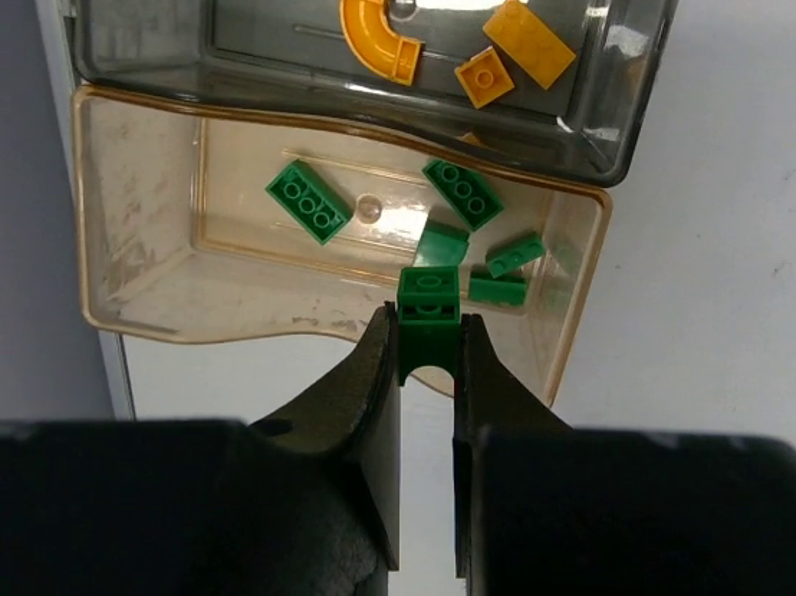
**Question:** How far back from the lens is the orange lego seen at <515, 29>? A rough figure will do.
**Answer:** roughly 197 millimetres

**Question:** 35 millimetres: is the orange lego seen at <515, 29> wider than that? True or false?
**Answer:** false

**Question:** Please tell me how long the green lego seen at <302, 193> is. A rough figure will do.
**Answer:** roughly 32 millimetres

**Question:** Roughly how long would you say the orange lego seen at <515, 29> is? A rough figure will do.
**Answer:** roughly 32 millimetres

